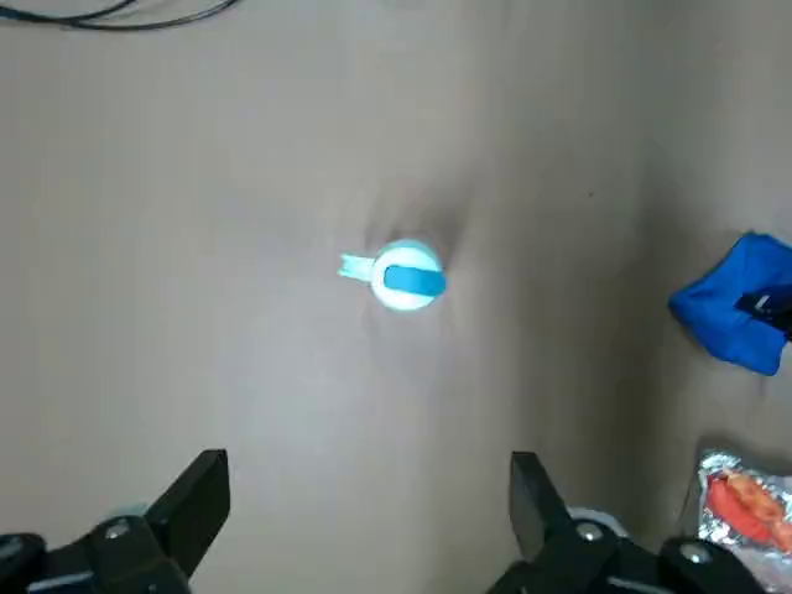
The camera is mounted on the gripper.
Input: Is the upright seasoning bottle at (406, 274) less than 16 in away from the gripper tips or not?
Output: yes
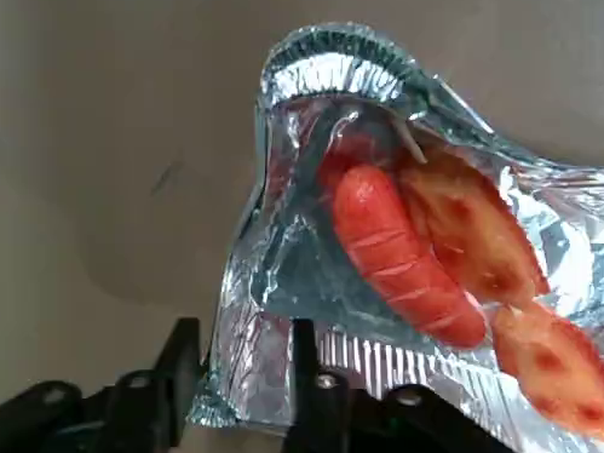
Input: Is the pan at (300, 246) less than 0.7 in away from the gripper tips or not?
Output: no
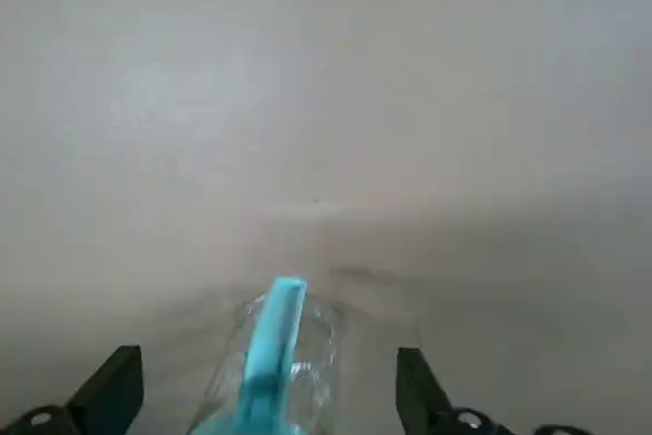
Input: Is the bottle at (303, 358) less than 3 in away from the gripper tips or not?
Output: no
